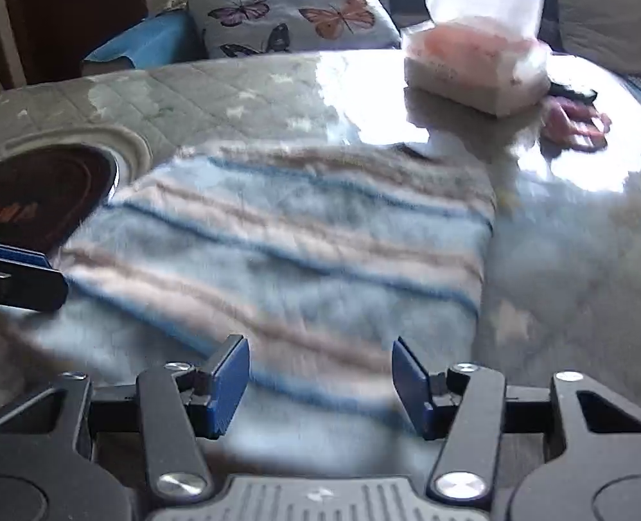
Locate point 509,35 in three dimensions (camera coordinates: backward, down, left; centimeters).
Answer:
(-35.9, -19.4, -16.5)

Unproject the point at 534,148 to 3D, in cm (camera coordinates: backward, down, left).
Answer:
(-33.4, -8.4, -16.5)

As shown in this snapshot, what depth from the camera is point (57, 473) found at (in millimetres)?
55

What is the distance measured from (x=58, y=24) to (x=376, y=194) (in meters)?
2.642

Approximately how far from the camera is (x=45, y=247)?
29.2 centimetres

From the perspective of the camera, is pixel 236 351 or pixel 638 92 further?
pixel 638 92

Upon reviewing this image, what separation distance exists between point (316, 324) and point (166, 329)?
61mm

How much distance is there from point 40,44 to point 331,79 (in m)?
2.506

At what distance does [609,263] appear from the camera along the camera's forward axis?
0.764ft

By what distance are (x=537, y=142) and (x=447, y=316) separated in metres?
0.224

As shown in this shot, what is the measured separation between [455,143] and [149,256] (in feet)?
0.791

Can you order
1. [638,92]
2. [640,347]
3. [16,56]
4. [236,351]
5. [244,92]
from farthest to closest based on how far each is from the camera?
[16,56]
[638,92]
[244,92]
[640,347]
[236,351]

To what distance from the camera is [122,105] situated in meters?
0.483

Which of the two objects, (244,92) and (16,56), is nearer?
(244,92)

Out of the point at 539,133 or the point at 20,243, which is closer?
the point at 20,243

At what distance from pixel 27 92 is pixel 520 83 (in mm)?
674

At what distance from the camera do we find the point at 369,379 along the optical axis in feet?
0.567

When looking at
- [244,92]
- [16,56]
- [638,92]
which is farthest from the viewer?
[16,56]

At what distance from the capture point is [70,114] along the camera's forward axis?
19.28 inches

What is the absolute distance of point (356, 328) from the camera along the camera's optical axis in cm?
19.1

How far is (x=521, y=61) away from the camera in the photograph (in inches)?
14.03

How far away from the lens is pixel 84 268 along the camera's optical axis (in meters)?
0.212

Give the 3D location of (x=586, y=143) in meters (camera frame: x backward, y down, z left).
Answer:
(-0.336, -0.092, -0.216)
